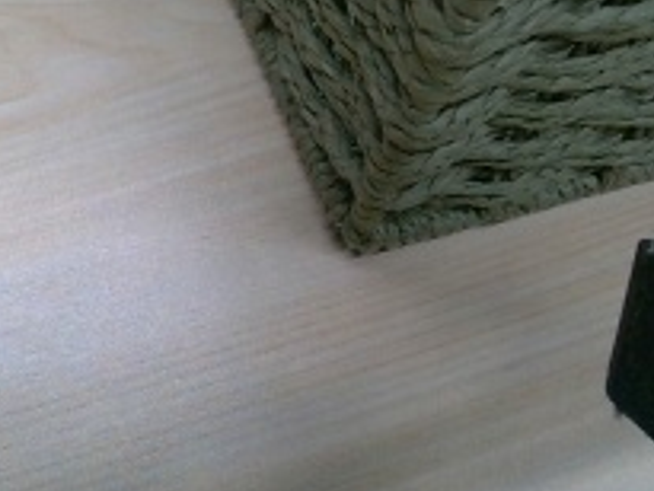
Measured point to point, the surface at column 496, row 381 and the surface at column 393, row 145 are 5.6 cm apart.
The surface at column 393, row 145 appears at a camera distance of 12.1 cm.
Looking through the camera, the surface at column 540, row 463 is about 14.0 cm away.
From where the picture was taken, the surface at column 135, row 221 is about 14.6 cm away.
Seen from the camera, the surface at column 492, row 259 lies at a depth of 16.0 cm.
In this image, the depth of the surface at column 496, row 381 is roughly 14.6 cm.
